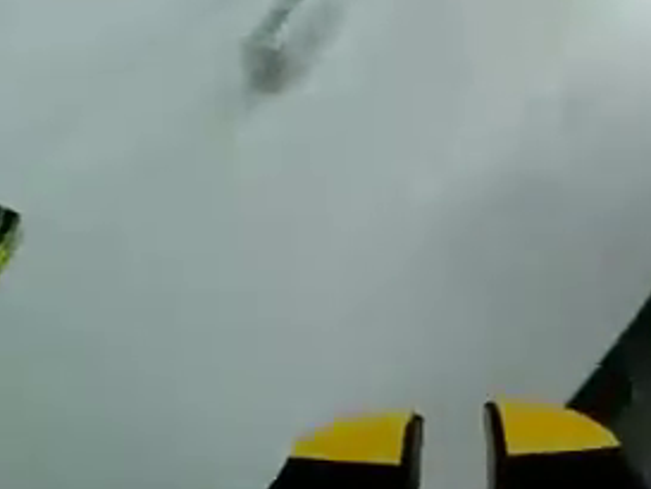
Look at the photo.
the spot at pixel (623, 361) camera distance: 164 millimetres
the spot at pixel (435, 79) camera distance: 266 millimetres
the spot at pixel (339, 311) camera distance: 203 millimetres
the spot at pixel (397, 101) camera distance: 263 millimetres
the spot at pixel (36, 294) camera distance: 251 millimetres
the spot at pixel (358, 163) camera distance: 244 millimetres
